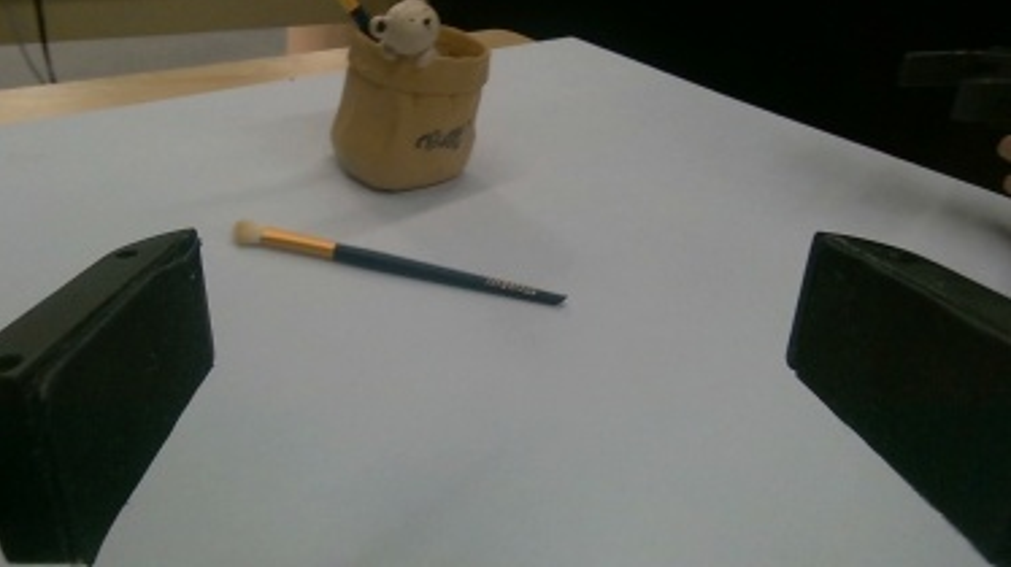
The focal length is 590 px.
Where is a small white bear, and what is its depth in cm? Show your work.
Position in the image: (404, 31)
Edge pixels: (384, 50), (435, 14)
Span in the image = √((435 - 384)² + (50 - 14)²) = 62 px
Physical span ≈ 3.0 cm
Depth = focal length × physical span / span in the image = 590 × 3.0 / 62 = 28.5 cm
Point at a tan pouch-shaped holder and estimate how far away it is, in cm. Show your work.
Position in the image: (404, 130)
Edge pixels: (345, 94), (474, 120)
Span in the image = √((474 - 345)² + (120 - 94)²) = 132 px
Physical span ≈ 7.3 cm
Depth = focal length × physical span / span in the image = 590 × 7.3 / 132 = 32.6 cm
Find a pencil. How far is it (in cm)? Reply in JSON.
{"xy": [252, 236], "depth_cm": 27.0}
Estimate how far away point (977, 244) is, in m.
0.405
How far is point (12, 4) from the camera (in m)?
1.265
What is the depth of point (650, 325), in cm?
27.4
